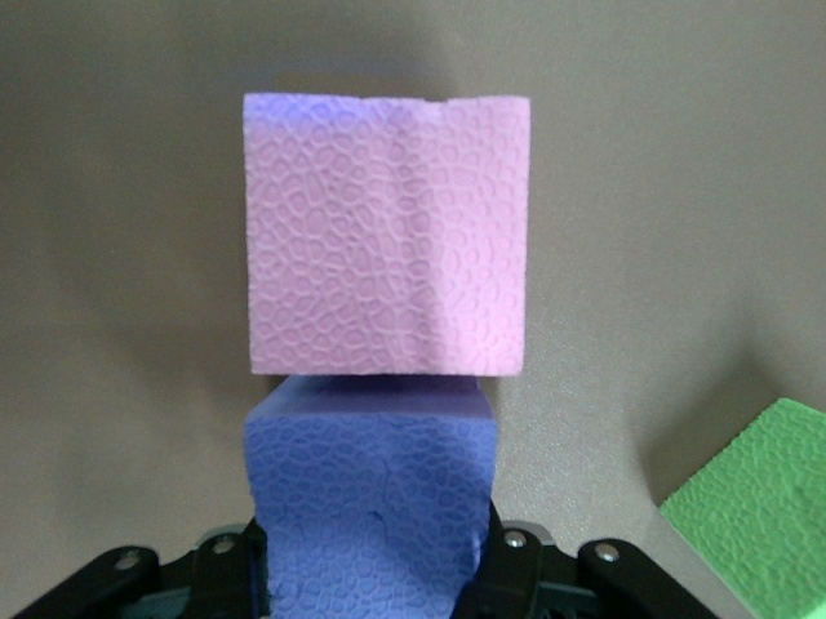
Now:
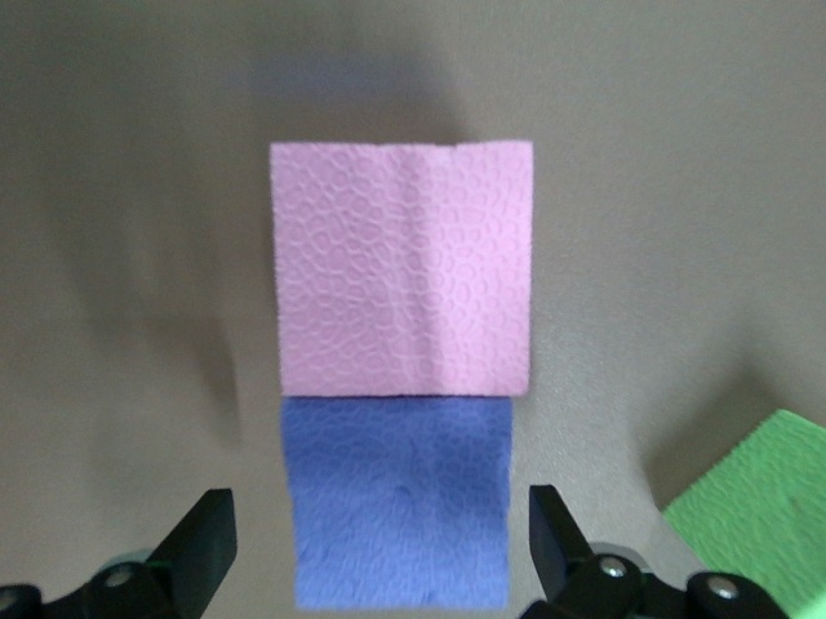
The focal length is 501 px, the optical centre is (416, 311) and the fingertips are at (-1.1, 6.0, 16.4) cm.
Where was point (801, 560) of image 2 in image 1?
[810, 552]
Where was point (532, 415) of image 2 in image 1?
[523, 404]
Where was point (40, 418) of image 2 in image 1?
out of view
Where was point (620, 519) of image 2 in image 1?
[614, 514]
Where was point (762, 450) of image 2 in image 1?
[763, 440]
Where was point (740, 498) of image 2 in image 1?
[742, 490]
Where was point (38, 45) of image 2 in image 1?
out of view
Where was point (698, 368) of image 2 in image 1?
[697, 354]
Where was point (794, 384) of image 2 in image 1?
[795, 371]
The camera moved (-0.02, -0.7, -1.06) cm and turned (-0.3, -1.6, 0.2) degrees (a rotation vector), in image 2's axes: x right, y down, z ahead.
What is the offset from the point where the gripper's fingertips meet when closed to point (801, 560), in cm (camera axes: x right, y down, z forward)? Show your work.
Match in image 1: (810, 552)
Lens distortion: small
Corrected for the turn = (810, 552) rotated by (0.3, 1.6, -0.2) degrees = (833, 553)
Disparity in x = 833 - 801 = 32 px
Pixels from centre = 833 - 416 = 417 px
Depth = (focal length · move right - pixels from centre · move ahead) / disparity = (501 · (-0.02) - 417 · (-1.06)) / 32 = (-10.02 - (-442.02)) / 32 = 432 / 32 = 13.5 cm
Right of the camera ≈ 10.5 cm
Down from the camera ≈ 6.8 cm
Offset = (right, down, depth) - fingertips = (10.5, 6.8, 13.5) - (-1.1, 6.0, 16.4) = (11.6, 0.8, -2.9) cm
Between the fingers? no
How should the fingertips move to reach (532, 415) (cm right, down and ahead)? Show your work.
Match in image 1: (523, 404)
Lens distortion: small
Corrected for the turn = (523, 404) rotated by (0.3, 1.6, -0.2) degrees = (538, 401)
Disparity in y = 401 - 415 = -14 px
Pixels from centre = 401 - 311 = 90 px
Depth = (focal length · move down - pixels from centre · move ahead) / disparity = (501 · (-0.7) - 90 · (-1.06)) / (-14) = (-350.7 - (-95.4)) / (-14) = -255.3 / (-14) = 18.2 cm
Right of the camera = (x - centre x) · depth / focal length = (532 - 416) · 18.2 / 501 = 4.2 cm
Down from the camera = (y - centre y) · depth / focal length = (415 - 311) · 18.2 / 501 = 3.8 cm
Offset = (right, down, depth) - fingertips = (4.2, 3.8, 18.2) - (-1.1, 6.0, 16.4) = (5.3, -2.2, 1.8) cm
Between the fingers? no
